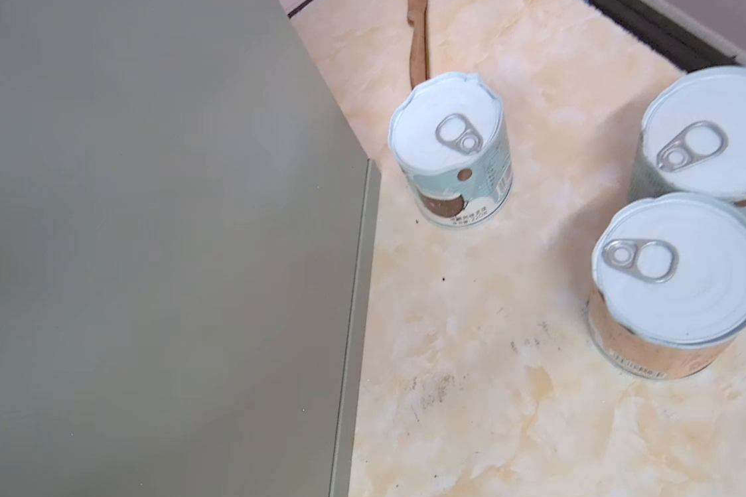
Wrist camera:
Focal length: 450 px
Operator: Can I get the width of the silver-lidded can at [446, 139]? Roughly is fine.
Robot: I'd estimate 67 millimetres.
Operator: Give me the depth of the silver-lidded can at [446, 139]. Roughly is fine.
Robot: Roughly 279 millimetres.
